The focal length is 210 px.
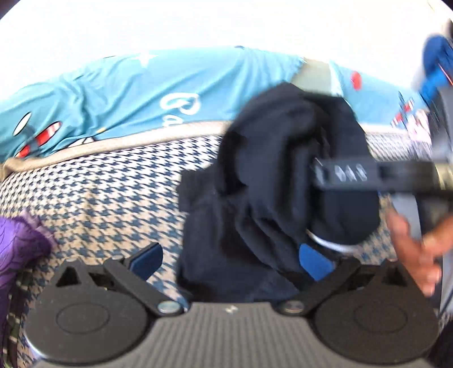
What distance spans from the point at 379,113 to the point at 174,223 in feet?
2.267

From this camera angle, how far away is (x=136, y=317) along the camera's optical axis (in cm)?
5.1

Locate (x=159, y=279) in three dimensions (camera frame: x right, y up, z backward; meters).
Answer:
(-0.079, -0.092, -0.208)

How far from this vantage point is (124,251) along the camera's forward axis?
226 mm

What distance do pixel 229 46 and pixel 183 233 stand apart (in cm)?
41.5

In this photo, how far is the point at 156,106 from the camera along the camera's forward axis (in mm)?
382

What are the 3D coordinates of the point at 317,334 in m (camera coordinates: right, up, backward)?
(0.024, -0.039, -0.046)

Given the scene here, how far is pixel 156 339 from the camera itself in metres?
0.044

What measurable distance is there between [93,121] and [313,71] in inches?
20.42

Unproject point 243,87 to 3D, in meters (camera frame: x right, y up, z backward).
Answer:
(0.024, 0.229, -0.407)

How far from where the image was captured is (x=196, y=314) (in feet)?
0.185

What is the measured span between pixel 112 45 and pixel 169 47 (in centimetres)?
14.0

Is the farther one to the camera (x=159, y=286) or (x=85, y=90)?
(x=85, y=90)

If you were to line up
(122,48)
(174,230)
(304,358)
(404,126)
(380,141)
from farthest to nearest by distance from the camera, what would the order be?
(404,126) > (380,141) > (122,48) > (174,230) > (304,358)

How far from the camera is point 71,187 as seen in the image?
0.283 meters

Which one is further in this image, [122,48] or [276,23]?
[276,23]

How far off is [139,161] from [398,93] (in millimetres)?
861

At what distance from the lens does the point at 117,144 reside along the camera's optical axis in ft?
1.189

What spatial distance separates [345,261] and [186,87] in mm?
411

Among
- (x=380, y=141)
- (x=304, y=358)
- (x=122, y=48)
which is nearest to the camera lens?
(x=304, y=358)

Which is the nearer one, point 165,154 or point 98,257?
point 98,257

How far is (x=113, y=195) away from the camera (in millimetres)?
283

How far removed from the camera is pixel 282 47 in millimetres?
446
